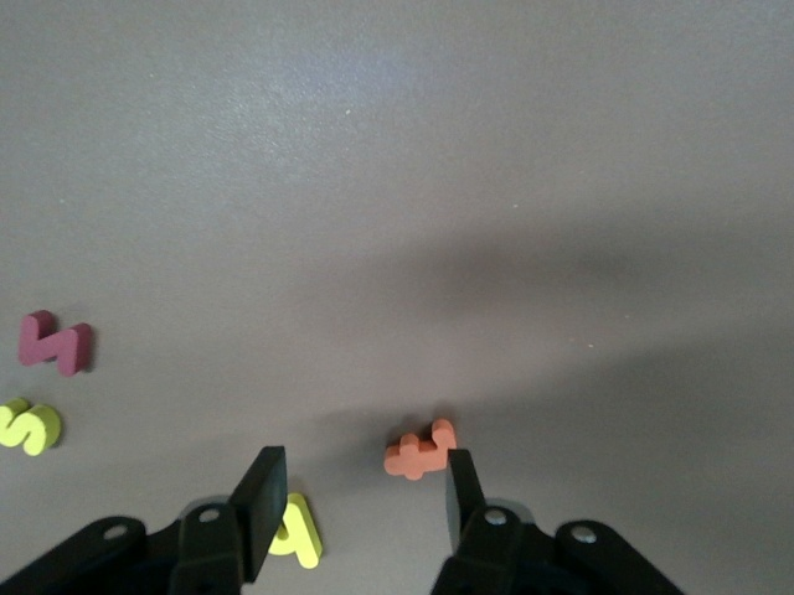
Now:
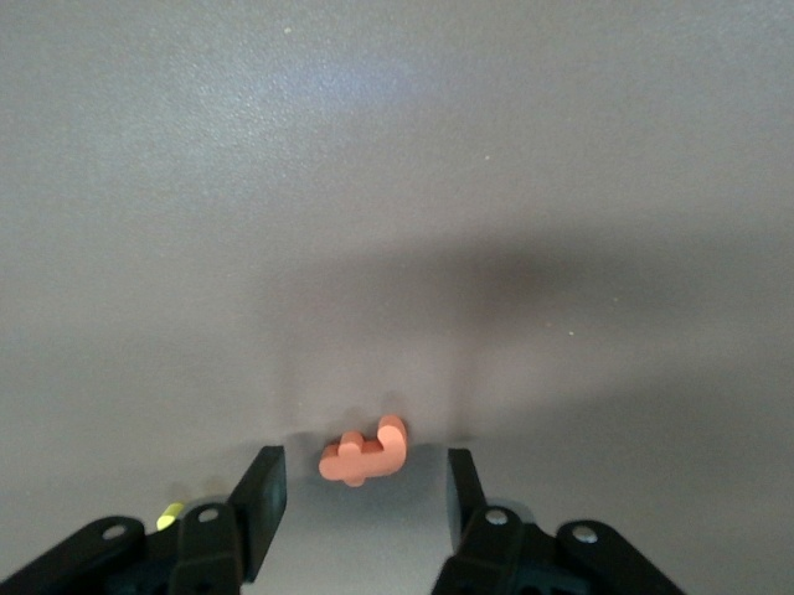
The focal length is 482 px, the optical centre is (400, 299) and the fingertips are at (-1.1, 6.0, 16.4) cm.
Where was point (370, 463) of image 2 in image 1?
[426, 459]
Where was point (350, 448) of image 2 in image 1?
[409, 447]
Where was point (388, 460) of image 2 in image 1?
[442, 456]
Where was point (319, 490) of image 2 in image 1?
[383, 484]
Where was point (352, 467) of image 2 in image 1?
[412, 464]
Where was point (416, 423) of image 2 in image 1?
[462, 423]
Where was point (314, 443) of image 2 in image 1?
[377, 443]
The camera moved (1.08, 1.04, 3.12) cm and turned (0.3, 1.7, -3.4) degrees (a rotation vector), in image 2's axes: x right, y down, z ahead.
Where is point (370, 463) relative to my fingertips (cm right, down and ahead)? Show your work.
Same point in image 1: (426, 459)
Lens distortion: small
Without the rotation = (426, 459) rotated by (-0.3, -1.7, 3.4) degrees = (402, 463)
Shift in x = 402 - 370 = 32 px
Pixels from centre = 402 - 400 = 2 px
Depth = (focal length * move right - pixels from centre * move ahead) / shift = (482 * 1.08 - 2 * 3.12) / 32 = (520.56 - 6.24) / 32 = 514.32 / 32 = 16.1 cm
Right of the camera = (x - centre x) * depth / focal length = (370 - 400) * 16.1 / 482 = -1.0 cm
Down from the camera = (y - centre y) * depth / focal length = (463 - 299) * 16.1 / 482 = 5.5 cm
From the fingertips = (right, down, depth) - fingertips = (-1.0, 5.5, 16.1) - (-1.1, 6.0, 16.4) = (0.1, -0.5, -0.3) cm
Between the fingers? yes
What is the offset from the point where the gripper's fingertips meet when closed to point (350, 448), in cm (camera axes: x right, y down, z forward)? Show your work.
Same point in image 1: (409, 447)
Lens distortion: small
Without the rotation = (409, 447) rotated by (-0.3, -1.7, 3.4) degrees = (386, 450)
Shift in x = 386 - 350 = 36 px
Pixels from centre = 386 - 400 = -14 px
Depth = (focal length * move right - pixels from centre * move ahead) / shift = (482 * 1.08 - (-14) * 3.12) / 36 = (520.56 - (-43.68)) / 36 = 564.24 / 36 = 15.7 cm
Right of the camera = (x - centre x) * depth / focal length = (350 - 400) * 15.7 / 482 = -1.6 cm
Down from the camera = (y - centre y) * depth / focal length = (448 - 299) * 15.7 / 482 = 4.9 cm
From the fingertips = (right, down, depth) - fingertips = (-1.6, 4.9, 15.7) - (-1.1, 6.0, 16.4) = (-0.5, -1.1, -0.7) cm
Between the fingers? maybe
